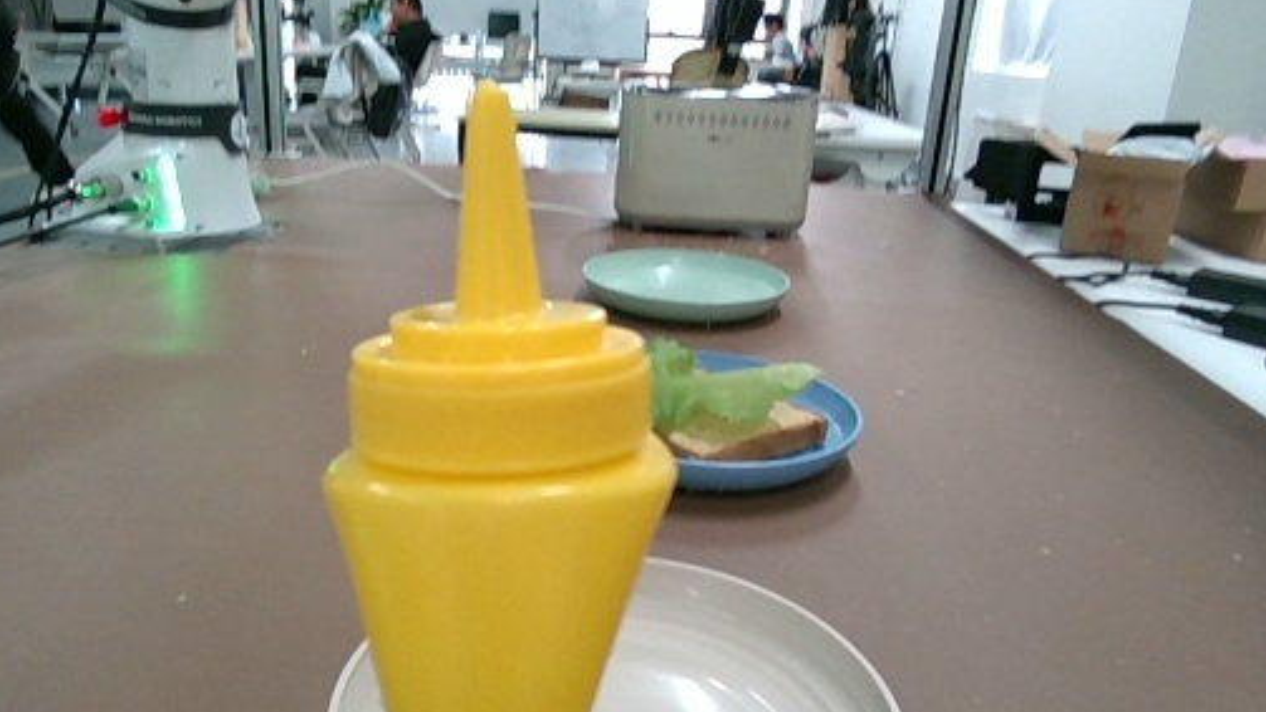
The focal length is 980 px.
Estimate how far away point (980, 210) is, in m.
1.625
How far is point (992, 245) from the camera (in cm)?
130.9
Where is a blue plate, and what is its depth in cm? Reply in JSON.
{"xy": [768, 471], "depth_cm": 53.6}
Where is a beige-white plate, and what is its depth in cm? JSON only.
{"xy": [736, 690], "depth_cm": 37.8}
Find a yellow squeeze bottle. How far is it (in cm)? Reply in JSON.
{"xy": [499, 489], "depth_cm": 10.2}
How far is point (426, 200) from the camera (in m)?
1.377
